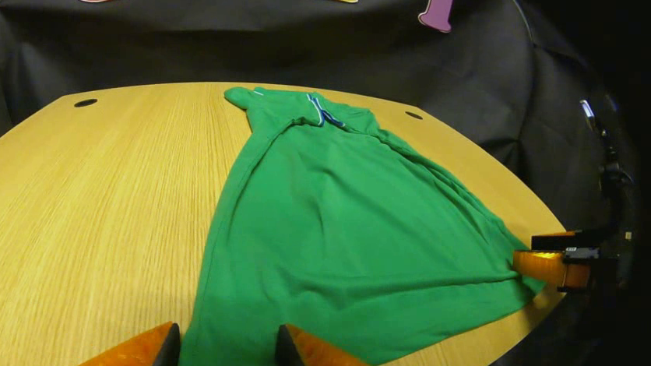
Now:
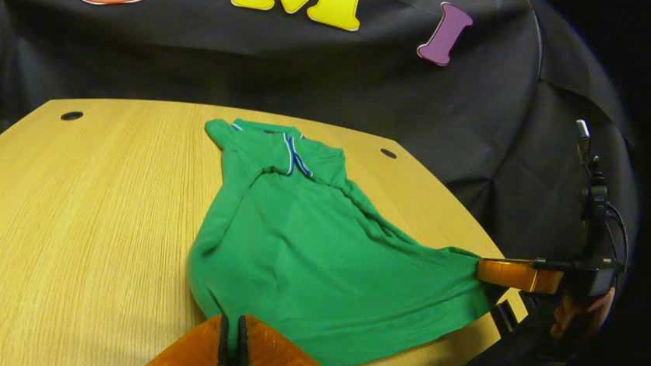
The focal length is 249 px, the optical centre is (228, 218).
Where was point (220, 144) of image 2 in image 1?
[243, 106]
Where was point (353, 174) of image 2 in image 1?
[386, 126]
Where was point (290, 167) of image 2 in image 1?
[320, 119]
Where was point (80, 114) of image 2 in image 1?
[94, 100]
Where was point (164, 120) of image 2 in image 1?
[181, 96]
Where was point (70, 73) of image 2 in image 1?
[78, 67]
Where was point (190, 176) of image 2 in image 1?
[217, 133]
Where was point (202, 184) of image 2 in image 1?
[229, 137]
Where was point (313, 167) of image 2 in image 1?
[344, 120]
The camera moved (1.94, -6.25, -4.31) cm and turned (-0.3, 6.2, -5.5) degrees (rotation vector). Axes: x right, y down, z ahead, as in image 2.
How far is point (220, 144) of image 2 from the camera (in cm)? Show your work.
Match in image 1: (243, 106)
Lens distortion: too large to triangulate
Estimated depth ≈ 42.3 cm
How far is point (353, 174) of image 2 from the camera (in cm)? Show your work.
Match in image 1: (386, 126)
Lens distortion: too large to triangulate
Estimated depth ≈ 43.2 cm
